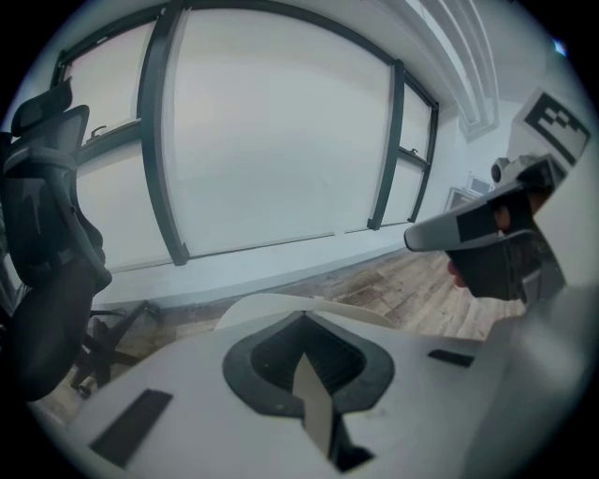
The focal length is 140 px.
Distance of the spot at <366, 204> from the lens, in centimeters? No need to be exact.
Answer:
Roughly 121 cm from the viewpoint.
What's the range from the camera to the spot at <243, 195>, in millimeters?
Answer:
The camera is 777 mm from the spot at <243, 195>.
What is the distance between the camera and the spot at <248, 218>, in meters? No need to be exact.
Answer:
The camera is 0.85 m from the spot at <248, 218>.
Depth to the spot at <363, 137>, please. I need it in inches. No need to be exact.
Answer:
Depth: 35 in.
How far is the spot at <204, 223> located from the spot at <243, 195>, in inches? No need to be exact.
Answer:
The distance is about 12 in.
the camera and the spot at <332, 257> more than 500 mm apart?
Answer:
Yes.
